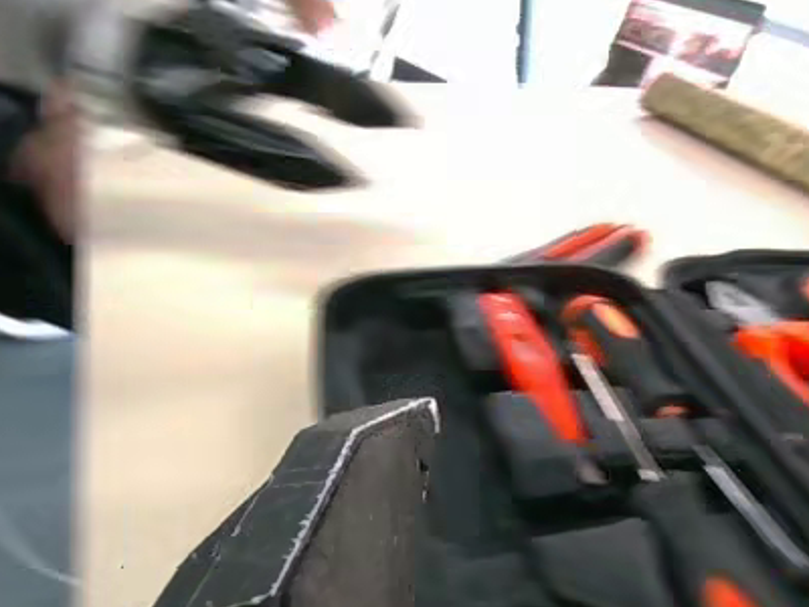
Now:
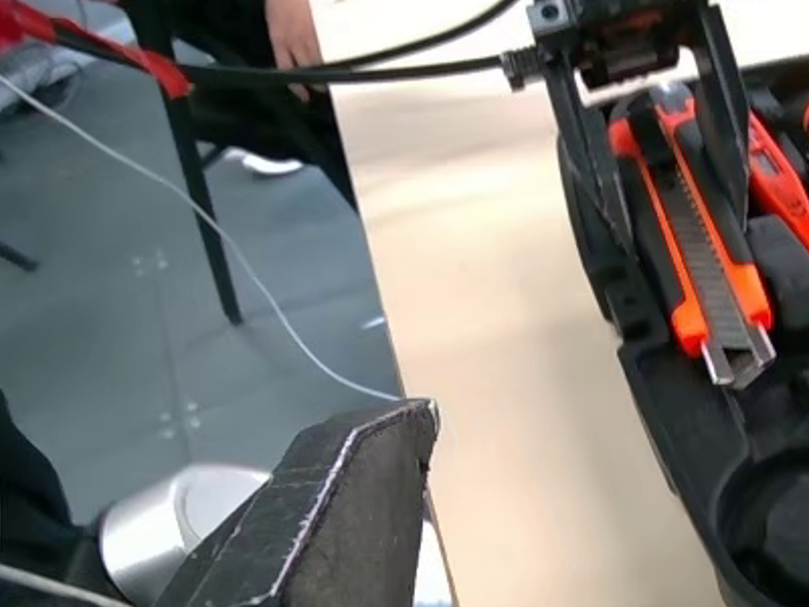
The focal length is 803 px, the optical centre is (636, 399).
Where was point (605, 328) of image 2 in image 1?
hidden
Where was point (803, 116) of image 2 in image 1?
[566, 312]
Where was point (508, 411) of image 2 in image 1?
hidden
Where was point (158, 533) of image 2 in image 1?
out of view
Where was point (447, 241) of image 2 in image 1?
[182, 388]
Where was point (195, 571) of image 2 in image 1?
on the gripper
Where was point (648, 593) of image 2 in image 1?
out of view
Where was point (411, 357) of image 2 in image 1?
[105, 501]
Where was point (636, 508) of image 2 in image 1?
out of view
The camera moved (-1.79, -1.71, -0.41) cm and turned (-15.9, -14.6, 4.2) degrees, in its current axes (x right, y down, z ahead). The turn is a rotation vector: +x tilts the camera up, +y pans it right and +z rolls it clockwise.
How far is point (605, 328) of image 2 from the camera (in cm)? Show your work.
In image 1: hidden, so can't triangulate
Depth ≈ 28.6 cm
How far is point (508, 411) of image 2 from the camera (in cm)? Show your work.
In image 1: hidden, so can't triangulate
Depth ≈ 26.5 cm
